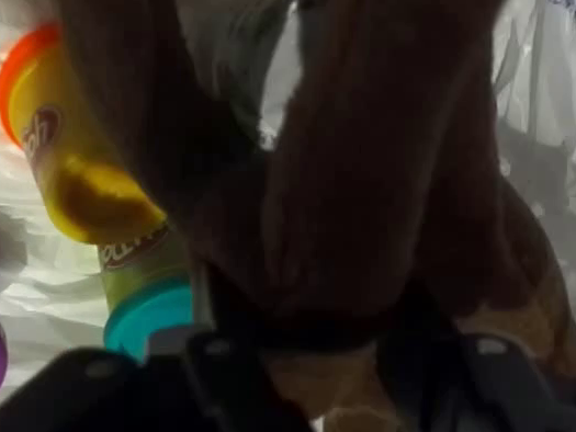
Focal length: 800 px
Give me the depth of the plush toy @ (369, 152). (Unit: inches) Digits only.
5.0
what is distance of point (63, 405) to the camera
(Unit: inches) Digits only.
4.2
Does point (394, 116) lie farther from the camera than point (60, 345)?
No
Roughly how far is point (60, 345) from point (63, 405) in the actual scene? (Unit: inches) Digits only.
7.4
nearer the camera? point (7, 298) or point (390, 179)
point (390, 179)
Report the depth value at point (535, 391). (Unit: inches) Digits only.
4.6
